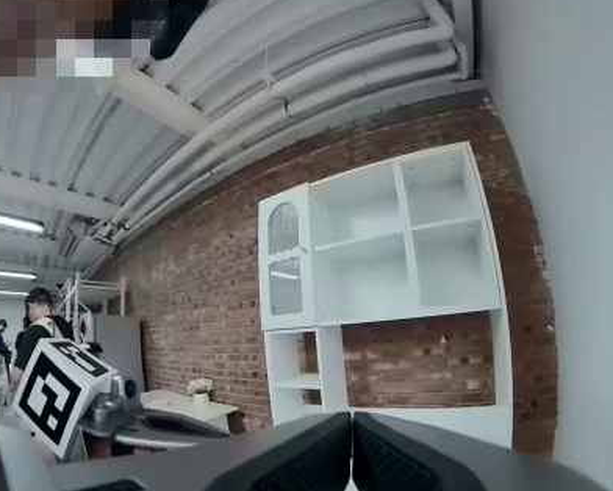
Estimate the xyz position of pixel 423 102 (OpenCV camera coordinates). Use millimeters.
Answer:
(660, -917, 1295)

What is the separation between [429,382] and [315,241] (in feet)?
2.760

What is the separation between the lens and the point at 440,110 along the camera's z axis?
1220 mm

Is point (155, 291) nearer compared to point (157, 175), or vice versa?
point (157, 175)

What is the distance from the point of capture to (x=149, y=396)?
5.419ft

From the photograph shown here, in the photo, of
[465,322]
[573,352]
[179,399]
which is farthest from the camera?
[179,399]

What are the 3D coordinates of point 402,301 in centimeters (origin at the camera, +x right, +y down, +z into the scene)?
(42.6, 23.9, 97.1)

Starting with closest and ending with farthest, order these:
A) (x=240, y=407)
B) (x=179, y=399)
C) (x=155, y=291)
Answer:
(x=240, y=407) → (x=179, y=399) → (x=155, y=291)

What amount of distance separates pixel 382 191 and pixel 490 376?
1017 mm

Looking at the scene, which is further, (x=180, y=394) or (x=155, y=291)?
(x=155, y=291)

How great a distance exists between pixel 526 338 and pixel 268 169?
6.222ft

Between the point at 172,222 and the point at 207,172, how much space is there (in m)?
0.795

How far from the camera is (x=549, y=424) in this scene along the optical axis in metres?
0.493

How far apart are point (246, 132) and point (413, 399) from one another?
1875 mm

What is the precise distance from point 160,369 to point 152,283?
894 millimetres

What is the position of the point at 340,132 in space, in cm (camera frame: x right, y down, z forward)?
(19.8, -75.5, 154.7)

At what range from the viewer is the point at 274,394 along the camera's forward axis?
3.092 feet

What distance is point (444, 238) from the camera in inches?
34.54

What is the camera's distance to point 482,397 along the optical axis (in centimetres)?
71.0

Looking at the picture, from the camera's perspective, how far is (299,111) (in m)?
1.429

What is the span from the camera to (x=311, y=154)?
1.612 m

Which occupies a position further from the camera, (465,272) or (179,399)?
(179,399)

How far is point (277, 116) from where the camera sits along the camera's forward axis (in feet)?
4.833
